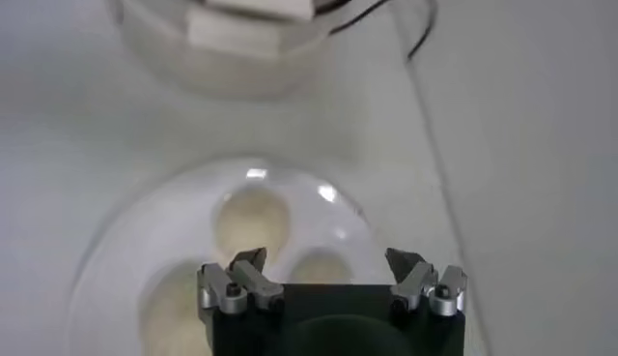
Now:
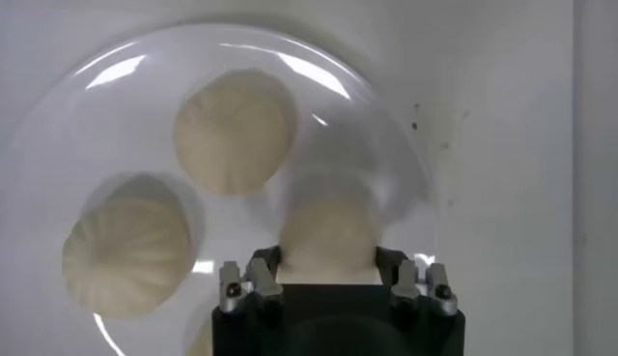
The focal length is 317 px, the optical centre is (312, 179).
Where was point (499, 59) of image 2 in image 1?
[435, 138]
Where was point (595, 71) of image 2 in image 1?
[490, 145]
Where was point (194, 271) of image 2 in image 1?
hidden
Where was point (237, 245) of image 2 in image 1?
[277, 270]
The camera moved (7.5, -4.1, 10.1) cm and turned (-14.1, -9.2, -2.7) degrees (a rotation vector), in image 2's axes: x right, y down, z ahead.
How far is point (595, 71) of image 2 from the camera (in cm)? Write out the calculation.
In image 1: (490, 145)
Lens distortion: small
With the camera's turn undone = (490, 145) rotated by (14.1, 9.2, 2.7) degrees = (582, 64)
Disparity in x = 582 - 595 = -13 px
Pixels from centre = 582 - 312 = 270 px
Depth = (focal length · move right - pixels from centre · move ahead) / disparity = (317 · 7.5 - 270 · 10.1) / (-13) = (2377.5 - 2727) / (-13) = -349.5 / (-13) = 26.9 cm
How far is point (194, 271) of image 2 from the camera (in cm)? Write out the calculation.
In image 1: hidden, so can't triangulate
Estimated depth ≈ 24.8 cm
